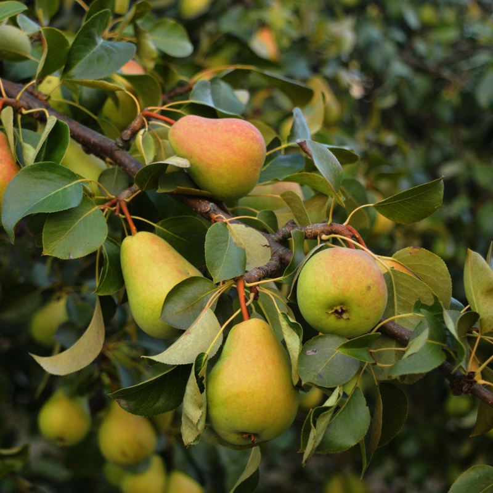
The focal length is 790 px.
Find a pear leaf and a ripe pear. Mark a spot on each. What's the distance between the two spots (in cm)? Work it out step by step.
Pear leaf: pixel (77, 349), depth ≈ 66.0 cm
Ripe pear: pixel (251, 386), depth ≈ 55.1 cm
Gap in the image plane ≈ 14.5 cm
Depth gap = 66.0 - 55.1 = 10.9 cm
Total distance = √(gap in the image plane² + depth gap²) = √(14.5² + 10.9²) = 18.1 cm
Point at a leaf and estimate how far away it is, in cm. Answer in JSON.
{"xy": [154, 393], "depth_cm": 58.1}
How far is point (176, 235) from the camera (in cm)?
68.3
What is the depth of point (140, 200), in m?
0.725
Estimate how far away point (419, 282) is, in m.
0.614
